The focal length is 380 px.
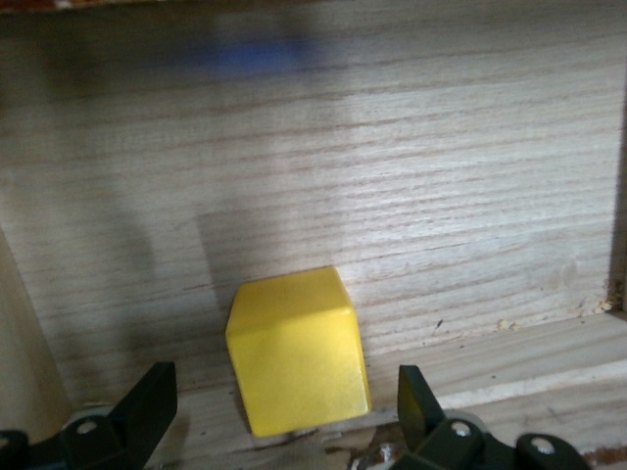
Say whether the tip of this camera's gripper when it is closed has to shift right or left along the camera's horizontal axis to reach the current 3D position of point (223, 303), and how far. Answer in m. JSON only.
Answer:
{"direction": "left", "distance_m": 0.034}

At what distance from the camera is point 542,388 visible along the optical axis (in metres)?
0.17

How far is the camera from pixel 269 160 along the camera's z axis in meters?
0.17

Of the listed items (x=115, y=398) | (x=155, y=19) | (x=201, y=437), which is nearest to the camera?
(x=155, y=19)

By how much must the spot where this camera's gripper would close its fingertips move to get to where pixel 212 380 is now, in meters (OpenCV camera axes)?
(-0.042, 0.014, 0.029)

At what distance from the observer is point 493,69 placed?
0.548 feet

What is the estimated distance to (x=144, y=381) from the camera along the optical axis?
13.1 centimetres

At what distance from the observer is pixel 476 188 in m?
0.18

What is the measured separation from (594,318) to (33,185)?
0.926 ft

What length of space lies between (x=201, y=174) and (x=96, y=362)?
0.11 m

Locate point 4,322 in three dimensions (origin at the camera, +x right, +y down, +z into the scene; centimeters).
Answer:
(-13.3, 3.7, 16.0)

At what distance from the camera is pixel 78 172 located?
0.16 metres

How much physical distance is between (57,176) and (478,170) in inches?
7.42

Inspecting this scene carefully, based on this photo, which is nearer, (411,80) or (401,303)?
(411,80)

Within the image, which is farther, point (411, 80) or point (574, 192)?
point (574, 192)

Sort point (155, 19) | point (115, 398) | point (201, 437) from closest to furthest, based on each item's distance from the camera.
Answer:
point (155, 19)
point (201, 437)
point (115, 398)

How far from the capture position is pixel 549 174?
183mm

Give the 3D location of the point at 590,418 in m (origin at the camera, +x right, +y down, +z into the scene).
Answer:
(0.113, 0.075, 0.155)

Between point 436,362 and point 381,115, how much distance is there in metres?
0.12

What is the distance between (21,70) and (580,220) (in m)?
0.26

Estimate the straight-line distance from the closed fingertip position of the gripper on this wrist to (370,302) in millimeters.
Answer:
54

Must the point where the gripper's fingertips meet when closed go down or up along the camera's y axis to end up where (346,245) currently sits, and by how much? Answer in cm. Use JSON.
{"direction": "up", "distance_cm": 5.6}

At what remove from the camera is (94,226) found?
0.551 ft

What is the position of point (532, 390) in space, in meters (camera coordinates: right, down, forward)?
(0.098, 0.070, 0.170)

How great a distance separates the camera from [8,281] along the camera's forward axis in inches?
6.46

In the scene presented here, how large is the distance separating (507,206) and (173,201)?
0.519 ft

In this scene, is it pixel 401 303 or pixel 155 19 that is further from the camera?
pixel 401 303
